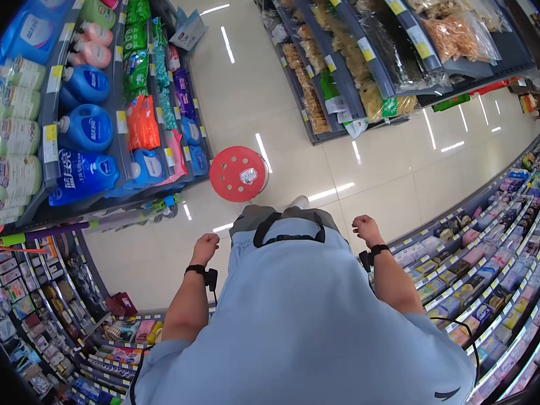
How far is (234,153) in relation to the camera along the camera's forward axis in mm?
1114

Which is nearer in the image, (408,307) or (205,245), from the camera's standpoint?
(408,307)

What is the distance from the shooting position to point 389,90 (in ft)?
1.612

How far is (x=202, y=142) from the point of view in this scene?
52.70 inches

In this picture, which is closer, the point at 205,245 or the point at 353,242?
the point at 205,245

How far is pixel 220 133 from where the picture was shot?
1.676 metres

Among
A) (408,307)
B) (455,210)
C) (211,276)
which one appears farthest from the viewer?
(455,210)

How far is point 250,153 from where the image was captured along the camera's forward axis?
113.0 cm

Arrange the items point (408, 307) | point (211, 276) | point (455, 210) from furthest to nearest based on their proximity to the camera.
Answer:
1. point (455, 210)
2. point (211, 276)
3. point (408, 307)

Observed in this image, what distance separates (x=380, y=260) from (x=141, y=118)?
1027 mm

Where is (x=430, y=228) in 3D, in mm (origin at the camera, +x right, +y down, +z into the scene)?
(1487, 259, 1488)

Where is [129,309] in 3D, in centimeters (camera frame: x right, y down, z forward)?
(-147.3, 113.5, 158.6)

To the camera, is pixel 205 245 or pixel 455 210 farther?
pixel 455 210

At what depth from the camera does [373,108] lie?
688 millimetres

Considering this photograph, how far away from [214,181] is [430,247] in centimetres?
174.7

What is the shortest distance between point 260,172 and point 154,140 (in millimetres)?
598

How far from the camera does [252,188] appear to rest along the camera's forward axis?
116.1cm

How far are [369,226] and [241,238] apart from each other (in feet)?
1.371

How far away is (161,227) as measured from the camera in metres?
1.849

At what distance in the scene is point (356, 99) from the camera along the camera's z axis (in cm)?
74.9

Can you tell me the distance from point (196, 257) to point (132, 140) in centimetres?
52.7

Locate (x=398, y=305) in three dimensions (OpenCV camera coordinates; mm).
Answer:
(286, 238, 361)

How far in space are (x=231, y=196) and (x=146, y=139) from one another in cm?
57.6
